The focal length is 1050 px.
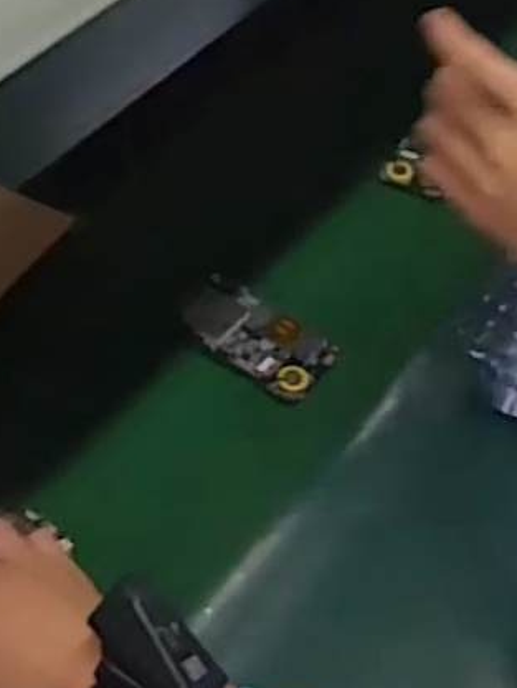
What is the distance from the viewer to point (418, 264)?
782 mm

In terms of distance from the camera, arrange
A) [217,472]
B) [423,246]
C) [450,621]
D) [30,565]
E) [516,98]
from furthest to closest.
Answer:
[423,246], [217,472], [450,621], [30,565], [516,98]

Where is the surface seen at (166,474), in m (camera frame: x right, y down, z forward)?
(-0.062, 0.087, 0.697)

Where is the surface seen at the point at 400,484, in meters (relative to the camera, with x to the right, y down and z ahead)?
(0.094, 0.093, 0.686)

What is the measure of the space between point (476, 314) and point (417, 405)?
7.6cm

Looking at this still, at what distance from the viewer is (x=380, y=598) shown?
2.123 ft

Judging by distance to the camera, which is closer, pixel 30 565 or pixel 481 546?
pixel 30 565

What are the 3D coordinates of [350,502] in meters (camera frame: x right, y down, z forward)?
(0.060, 0.103, 0.672)

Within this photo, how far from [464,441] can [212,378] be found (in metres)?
0.182

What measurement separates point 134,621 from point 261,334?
320 millimetres

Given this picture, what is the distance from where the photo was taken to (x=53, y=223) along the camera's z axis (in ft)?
2.688

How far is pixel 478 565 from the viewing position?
67.1 centimetres

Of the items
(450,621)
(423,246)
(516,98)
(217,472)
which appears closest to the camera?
(516,98)

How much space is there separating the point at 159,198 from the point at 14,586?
468mm

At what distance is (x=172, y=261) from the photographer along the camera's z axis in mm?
959

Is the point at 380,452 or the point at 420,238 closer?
the point at 380,452

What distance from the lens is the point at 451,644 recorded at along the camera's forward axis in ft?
2.103

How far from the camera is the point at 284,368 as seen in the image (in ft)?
2.457

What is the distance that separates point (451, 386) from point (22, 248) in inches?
13.56

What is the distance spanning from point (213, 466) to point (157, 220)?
0.989 feet

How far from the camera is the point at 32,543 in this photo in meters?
0.608

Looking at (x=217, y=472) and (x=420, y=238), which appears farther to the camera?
(x=420, y=238)

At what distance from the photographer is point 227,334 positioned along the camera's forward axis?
0.766 meters
